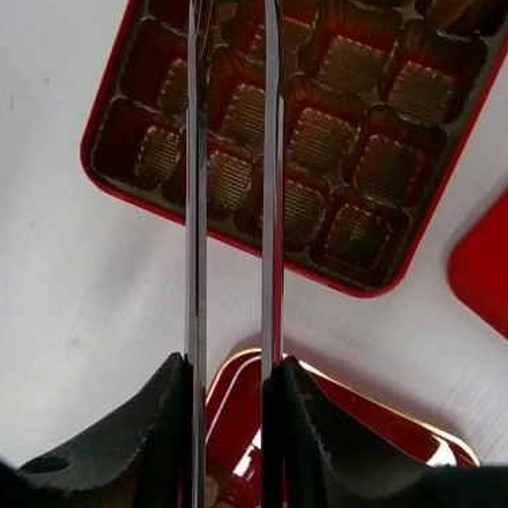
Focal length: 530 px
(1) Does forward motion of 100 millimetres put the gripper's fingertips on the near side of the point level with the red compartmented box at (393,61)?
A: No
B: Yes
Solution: B
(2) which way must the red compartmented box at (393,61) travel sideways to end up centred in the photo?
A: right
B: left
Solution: B
